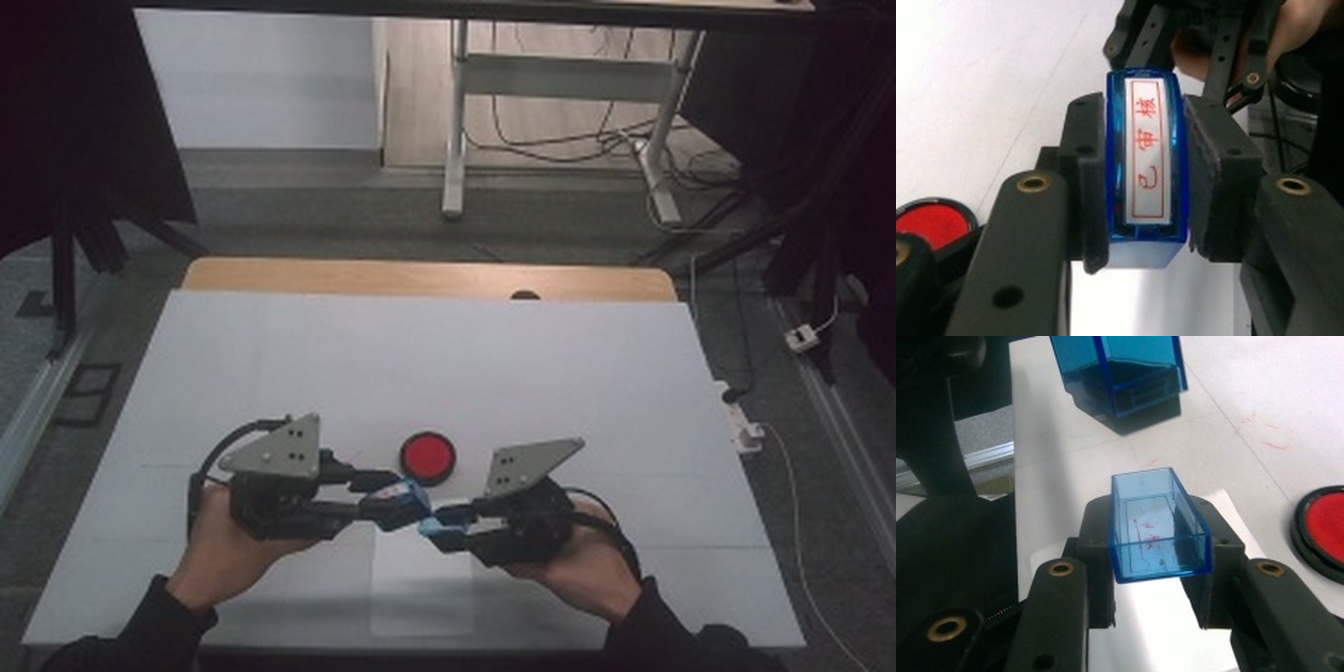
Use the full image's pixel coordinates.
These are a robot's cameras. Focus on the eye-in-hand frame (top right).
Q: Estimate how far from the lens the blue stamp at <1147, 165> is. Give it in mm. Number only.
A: 90
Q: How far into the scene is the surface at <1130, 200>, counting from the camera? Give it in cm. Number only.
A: 9.1
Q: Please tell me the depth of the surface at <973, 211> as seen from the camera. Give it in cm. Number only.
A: 28.4
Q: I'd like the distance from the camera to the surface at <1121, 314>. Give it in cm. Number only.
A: 24.3
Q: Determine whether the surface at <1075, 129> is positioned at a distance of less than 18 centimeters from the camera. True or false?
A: True.
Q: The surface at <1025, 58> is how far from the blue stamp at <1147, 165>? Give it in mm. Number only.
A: 357
